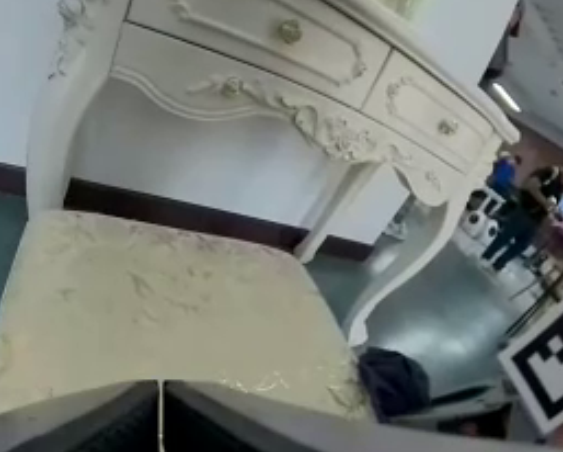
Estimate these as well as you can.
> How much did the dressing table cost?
I can't tell its price from the photo.
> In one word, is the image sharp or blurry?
Blurry
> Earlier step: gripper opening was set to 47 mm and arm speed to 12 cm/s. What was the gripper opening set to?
47 mm
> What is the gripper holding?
The gripper doesn't appear to be holding anything.
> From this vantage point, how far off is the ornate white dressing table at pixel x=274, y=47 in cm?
approximately 42.9 cm
